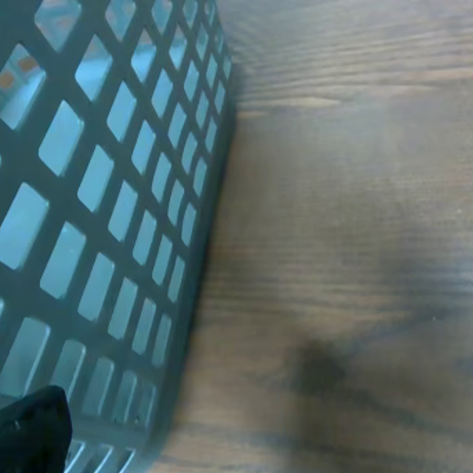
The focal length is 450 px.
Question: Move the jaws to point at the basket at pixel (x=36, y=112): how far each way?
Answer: left 7.5 cm / up 5.0 cm

